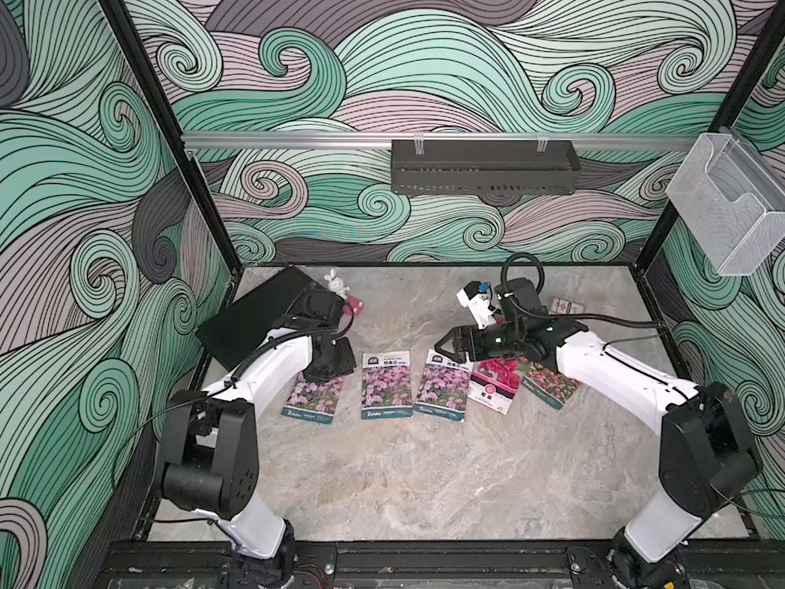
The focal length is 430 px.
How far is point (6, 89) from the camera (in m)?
0.585
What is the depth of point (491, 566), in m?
0.762
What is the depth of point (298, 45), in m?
0.832
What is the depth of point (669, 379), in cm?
51.4
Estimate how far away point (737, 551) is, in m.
0.777
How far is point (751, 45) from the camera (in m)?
0.828
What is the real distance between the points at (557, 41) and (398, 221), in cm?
55.0
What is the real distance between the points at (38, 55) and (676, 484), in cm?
104.0
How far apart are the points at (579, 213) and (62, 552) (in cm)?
126.7
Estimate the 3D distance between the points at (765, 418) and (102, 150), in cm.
134.1
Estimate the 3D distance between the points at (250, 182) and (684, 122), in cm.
102.7
